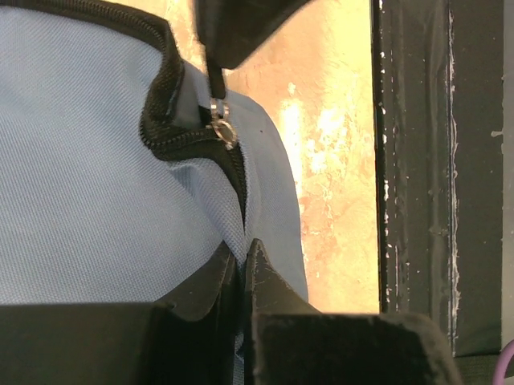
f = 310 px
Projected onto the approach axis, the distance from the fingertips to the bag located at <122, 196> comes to 1.2 cm.
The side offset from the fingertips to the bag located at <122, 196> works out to 5.4 cm to the left.
